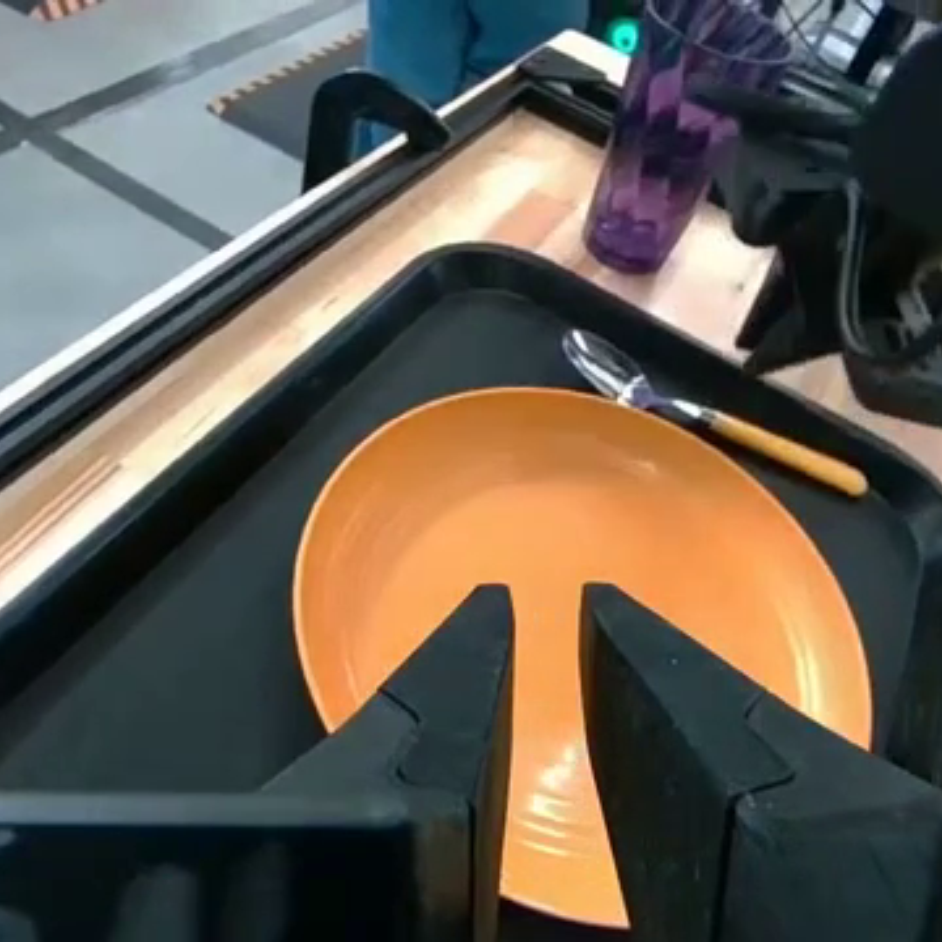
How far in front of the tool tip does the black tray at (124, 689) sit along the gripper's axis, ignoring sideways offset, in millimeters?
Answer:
178 millimeters
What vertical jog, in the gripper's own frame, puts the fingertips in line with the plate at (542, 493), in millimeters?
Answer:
down 96 millimeters
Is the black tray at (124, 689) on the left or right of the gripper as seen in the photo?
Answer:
left
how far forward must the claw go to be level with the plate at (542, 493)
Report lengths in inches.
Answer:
12 inches
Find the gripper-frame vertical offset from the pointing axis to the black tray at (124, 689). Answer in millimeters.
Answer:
down 130 millimeters
